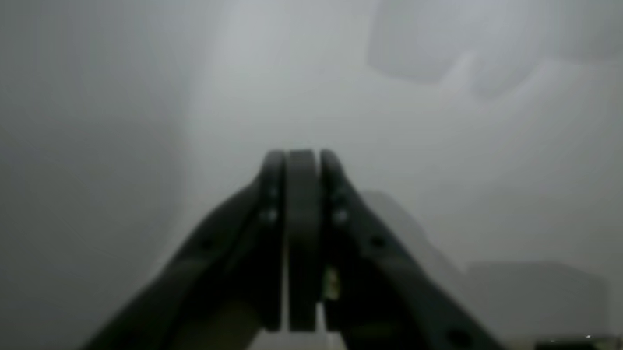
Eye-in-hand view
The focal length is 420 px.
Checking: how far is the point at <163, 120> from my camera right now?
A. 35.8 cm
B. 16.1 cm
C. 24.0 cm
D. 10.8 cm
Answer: B
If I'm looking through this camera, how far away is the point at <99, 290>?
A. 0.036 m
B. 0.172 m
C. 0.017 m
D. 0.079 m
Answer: B
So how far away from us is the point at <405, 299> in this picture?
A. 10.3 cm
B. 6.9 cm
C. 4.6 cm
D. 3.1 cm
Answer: B
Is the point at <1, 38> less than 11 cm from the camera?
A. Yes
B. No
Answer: B
